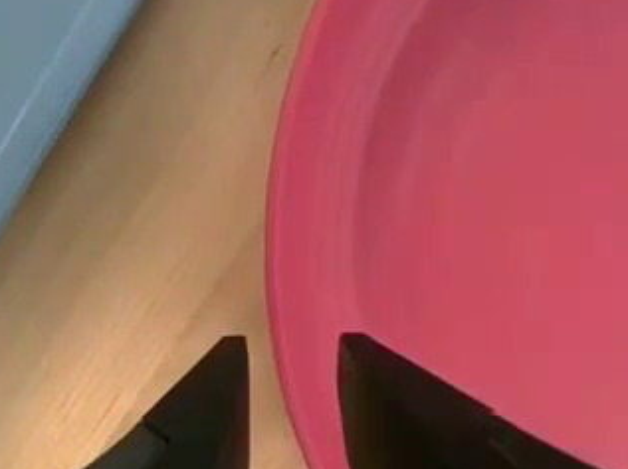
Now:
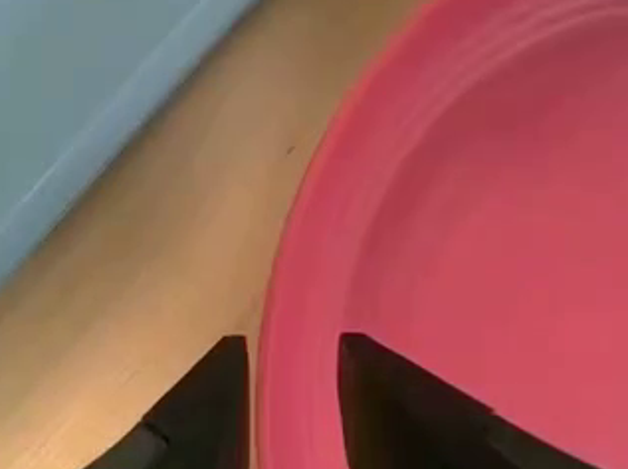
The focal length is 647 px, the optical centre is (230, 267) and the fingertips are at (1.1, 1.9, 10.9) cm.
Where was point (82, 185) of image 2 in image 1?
[54, 125]
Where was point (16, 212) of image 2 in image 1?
out of view
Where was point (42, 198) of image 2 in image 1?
[16, 148]
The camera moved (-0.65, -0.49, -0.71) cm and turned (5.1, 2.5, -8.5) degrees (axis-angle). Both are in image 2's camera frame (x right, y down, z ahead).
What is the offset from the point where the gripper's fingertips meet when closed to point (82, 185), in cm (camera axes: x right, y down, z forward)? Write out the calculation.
Same point in image 1: (54, 125)
Lens distortion: small
Corrected for the turn = (54, 125) rotated by (-5.1, -2.5, 8.5) degrees = (45, 157)
Disparity in x = 45 − 82 = -37 px
Pixels from centre = 45 − 230 = -185 px
Depth = (focal length × move right − pixels from centre × move ahead) ÷ disparity = (647 × (-0.65) − (-185) × (-0.71)) ÷ (-37) = (-420.55 − 131.35) ÷ (-37) = -551.9 ÷ (-37) = 14.9 cm
Right of the camera = (x − centre x) × depth ÷ focal length = (82 − 230) × 14.9 ÷ 647 = -3.4 cm
Down from the camera = (y − centre y) × depth ÷ focal length = (185 − 267) × 14.9 ÷ 647 = -1.9 cm
From the fingertips = (right, down, depth) − fingertips = (-3.4, -1.9, 14.9) − (1.1, 1.9, 10.9) = (-4.5, -3.8, 4.0) cm
Between the fingers? no
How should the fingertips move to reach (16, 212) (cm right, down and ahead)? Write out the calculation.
Same point in image 1: out of view, so can't triangulate
Depth ≈ 15.1 cm
Right of the camera = (x − centre x) × depth ÷ focal length = (16 − 230) × 15.1 ÷ 647 = -5.0 cm
Down from the camera = (y − centre y) × depth ÷ focal length = (212 − 267) × 15.1 ÷ 647 = -1.3 cm
From the fingertips = (right, down, depth) − fingertips = (-5.0, -1.3, 15.1) − (1.1, 1.9, 10.9) = (-6.1, -3.2, 4.2) cm
Between the fingers? no
